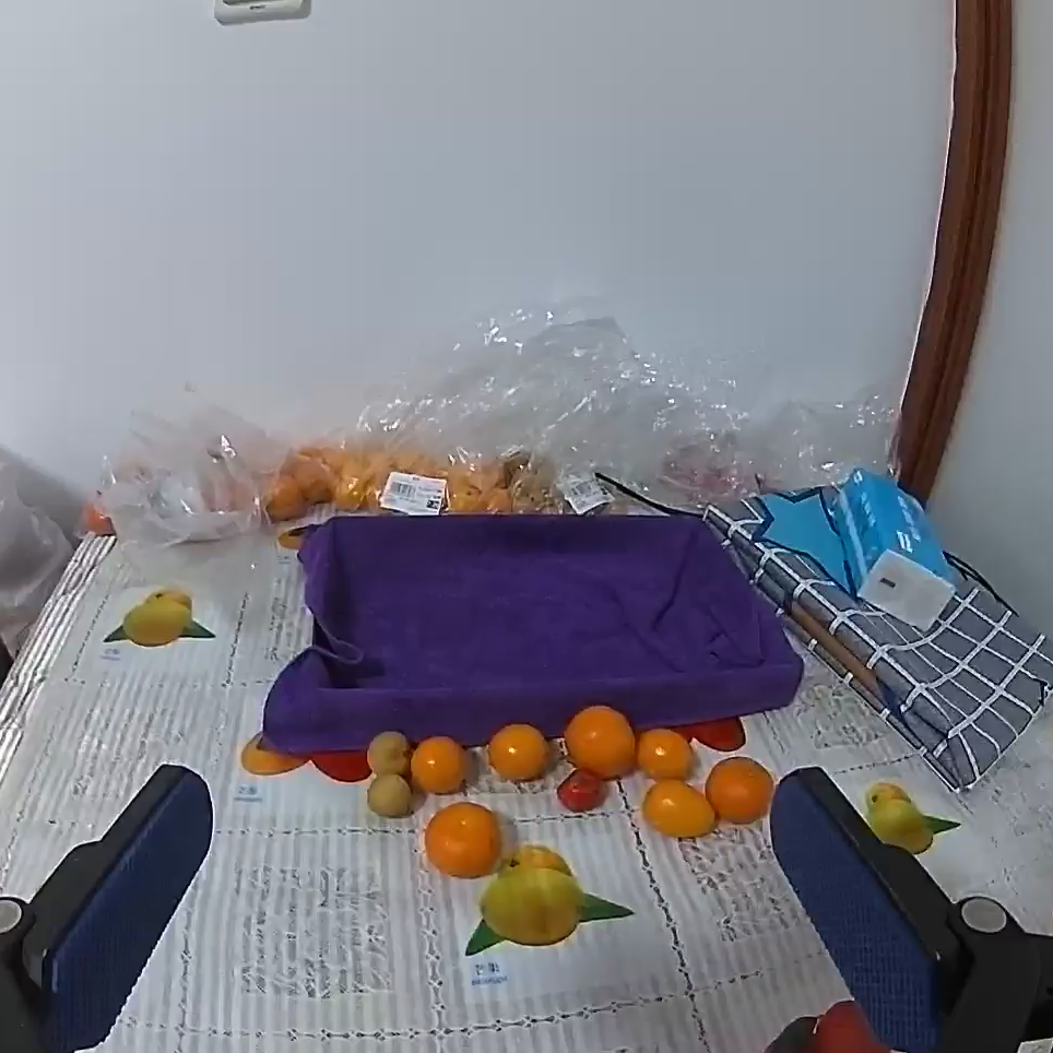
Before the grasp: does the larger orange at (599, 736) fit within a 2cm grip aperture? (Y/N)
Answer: N
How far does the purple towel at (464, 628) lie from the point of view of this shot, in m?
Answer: 0.49m
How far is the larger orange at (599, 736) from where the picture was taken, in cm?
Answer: 37cm
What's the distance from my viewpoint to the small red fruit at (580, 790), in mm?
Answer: 361mm
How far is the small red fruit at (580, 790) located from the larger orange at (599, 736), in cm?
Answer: 3cm
